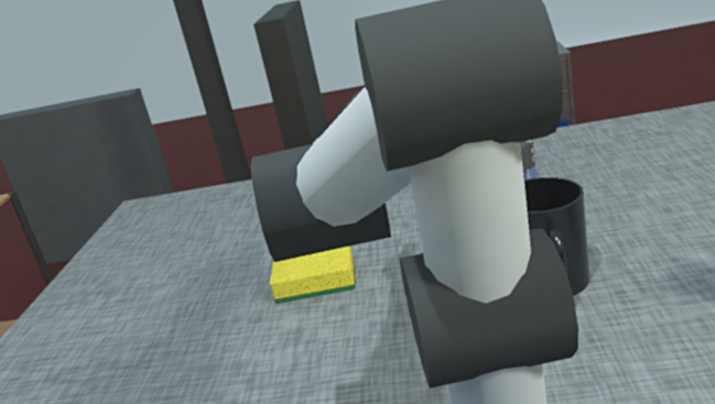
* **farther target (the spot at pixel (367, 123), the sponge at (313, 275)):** The sponge at (313, 275)
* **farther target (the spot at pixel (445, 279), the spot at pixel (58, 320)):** The spot at pixel (58, 320)
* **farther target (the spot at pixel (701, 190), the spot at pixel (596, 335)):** The spot at pixel (701, 190)
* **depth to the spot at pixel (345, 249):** 34.6 inches
